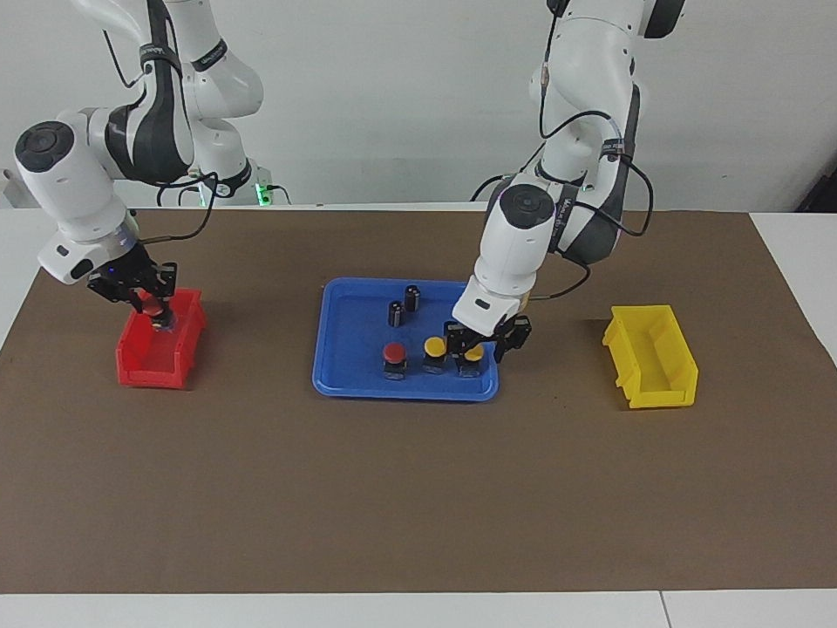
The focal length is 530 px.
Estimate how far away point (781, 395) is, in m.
0.987
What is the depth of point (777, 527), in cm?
84.5
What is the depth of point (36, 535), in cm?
82.2
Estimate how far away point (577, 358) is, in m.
1.019
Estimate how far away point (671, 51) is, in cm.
161.7
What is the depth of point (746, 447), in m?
0.925
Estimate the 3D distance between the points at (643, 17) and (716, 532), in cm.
77.6
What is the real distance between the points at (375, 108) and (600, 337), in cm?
109.1
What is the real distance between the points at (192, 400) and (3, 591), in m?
0.369
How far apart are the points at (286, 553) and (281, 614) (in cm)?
8.1
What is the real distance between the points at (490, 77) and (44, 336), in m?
1.393
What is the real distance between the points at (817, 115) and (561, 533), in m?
1.844
